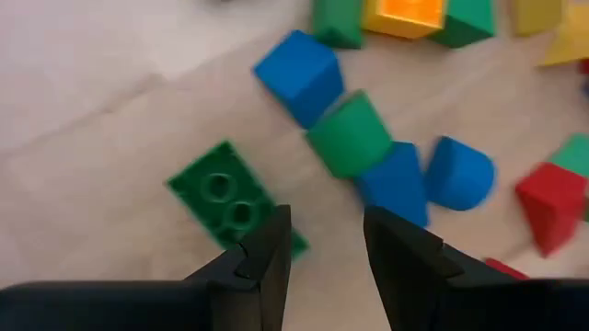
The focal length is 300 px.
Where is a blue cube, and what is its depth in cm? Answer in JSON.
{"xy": [299, 74], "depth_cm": 13.3}
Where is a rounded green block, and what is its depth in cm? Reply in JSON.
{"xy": [350, 136], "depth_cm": 14.2}
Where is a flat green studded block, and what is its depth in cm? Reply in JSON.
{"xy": [225, 198], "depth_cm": 13.0}
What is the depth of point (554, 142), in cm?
19.6
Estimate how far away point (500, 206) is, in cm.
19.4
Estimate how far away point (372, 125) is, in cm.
14.4
